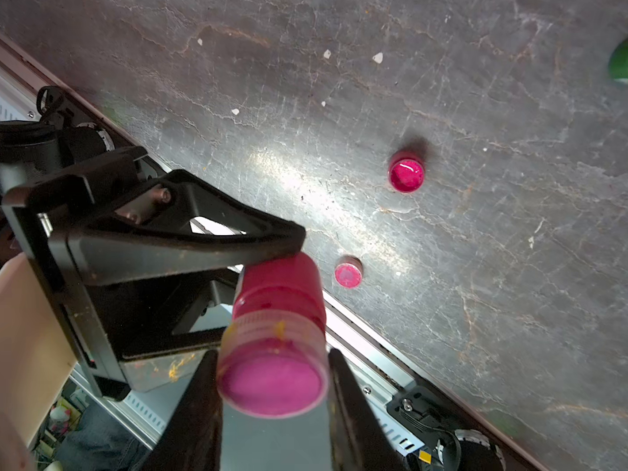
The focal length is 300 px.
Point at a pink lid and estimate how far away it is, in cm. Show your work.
Position in the image: (272, 381)
Endpoints: (218, 363), (327, 363)
Apparent size = 327 - 218 = 109 px
Physical size: about 3.0 cm
Distance from the camera = focal length * physical size / apparent size = 300 * 3.0 / 109 = 8.3 cm
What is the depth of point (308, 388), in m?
0.083
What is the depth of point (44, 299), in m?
0.120
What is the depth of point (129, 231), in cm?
10.9
